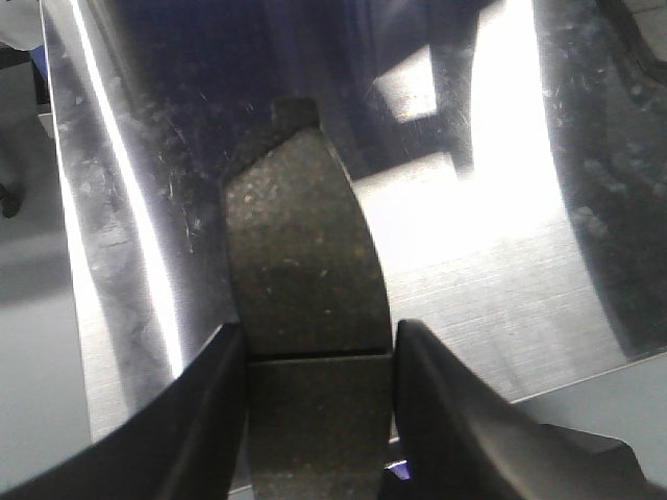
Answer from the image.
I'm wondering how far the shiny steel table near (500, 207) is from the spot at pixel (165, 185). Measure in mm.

Best guess: 221 mm.

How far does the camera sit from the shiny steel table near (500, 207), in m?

Close to 0.337 m.

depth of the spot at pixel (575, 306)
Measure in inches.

Roughly 12.3 in from the viewpoint.

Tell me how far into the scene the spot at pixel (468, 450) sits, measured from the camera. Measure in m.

Depth: 0.072 m.

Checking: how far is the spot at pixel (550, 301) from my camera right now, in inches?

It's about 12.4 in away.

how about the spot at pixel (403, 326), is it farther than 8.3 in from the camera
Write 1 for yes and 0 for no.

0

